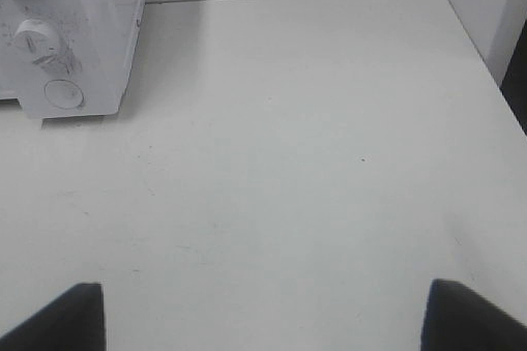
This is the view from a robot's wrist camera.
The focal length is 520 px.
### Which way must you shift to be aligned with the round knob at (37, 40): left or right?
Left.

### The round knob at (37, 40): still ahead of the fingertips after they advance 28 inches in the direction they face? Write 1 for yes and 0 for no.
0

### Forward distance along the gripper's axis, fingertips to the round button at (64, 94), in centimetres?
40.6 centimetres.

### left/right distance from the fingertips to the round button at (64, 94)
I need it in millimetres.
185 millimetres to the left.

